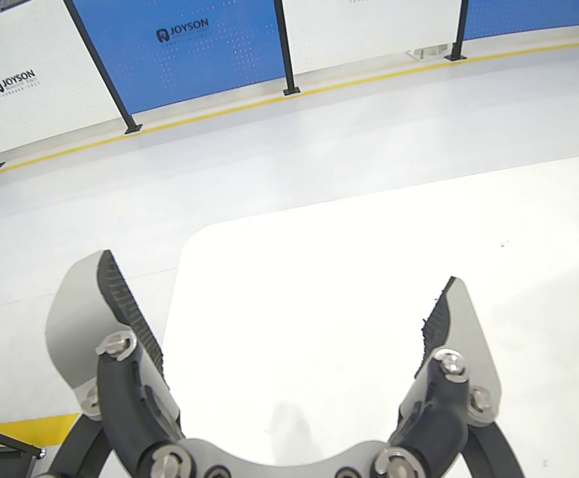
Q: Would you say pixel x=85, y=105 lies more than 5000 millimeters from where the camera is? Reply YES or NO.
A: NO
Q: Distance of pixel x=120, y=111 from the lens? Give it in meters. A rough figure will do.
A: about 2.38 meters
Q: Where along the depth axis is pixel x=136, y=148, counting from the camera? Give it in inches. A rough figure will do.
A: about 90 inches
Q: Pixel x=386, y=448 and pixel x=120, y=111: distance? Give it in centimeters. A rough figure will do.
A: about 285 centimeters
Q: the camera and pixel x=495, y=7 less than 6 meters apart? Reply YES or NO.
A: YES
